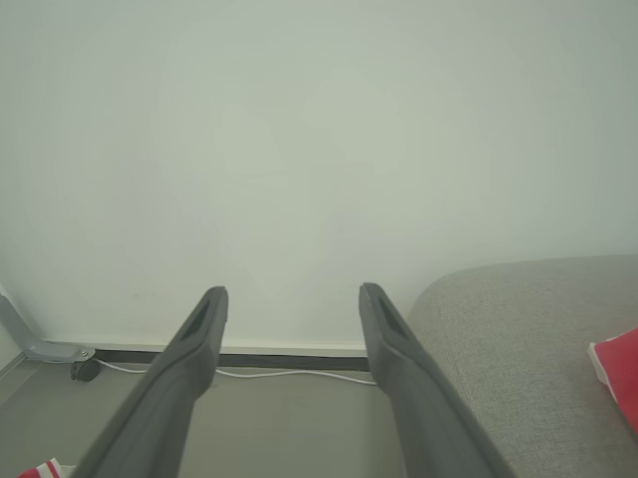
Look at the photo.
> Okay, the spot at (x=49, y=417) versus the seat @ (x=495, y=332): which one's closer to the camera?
Should be the seat @ (x=495, y=332).
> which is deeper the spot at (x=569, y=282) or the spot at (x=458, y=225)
The spot at (x=458, y=225) is deeper.
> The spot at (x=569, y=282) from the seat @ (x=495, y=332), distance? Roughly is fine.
About 12 centimeters apart.
